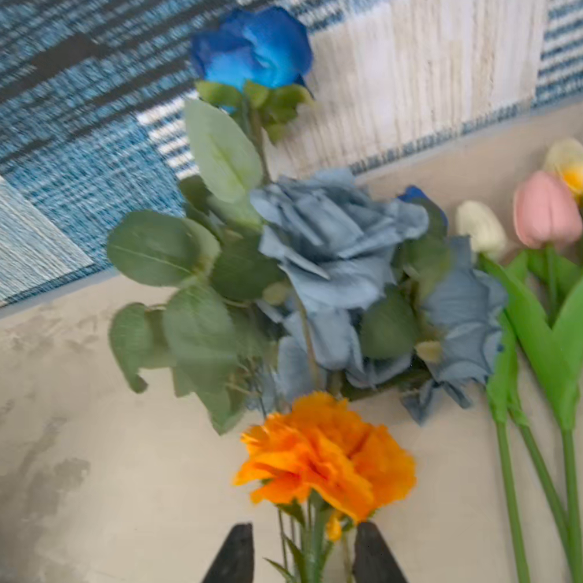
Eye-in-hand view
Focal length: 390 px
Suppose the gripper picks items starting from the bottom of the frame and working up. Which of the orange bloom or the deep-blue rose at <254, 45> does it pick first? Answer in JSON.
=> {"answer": "the orange bloom"}
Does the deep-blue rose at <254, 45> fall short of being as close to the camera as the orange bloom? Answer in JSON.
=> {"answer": "yes"}
